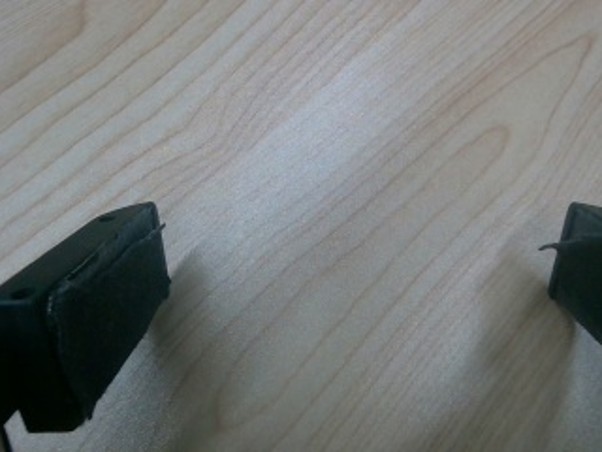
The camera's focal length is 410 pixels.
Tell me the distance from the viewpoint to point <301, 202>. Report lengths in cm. 10.7
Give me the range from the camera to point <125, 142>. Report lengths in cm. 11.8
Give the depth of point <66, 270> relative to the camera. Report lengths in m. 0.062
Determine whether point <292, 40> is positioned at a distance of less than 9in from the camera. Yes.
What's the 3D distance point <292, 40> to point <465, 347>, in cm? 10.3
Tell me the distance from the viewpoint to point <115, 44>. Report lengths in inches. 5.3
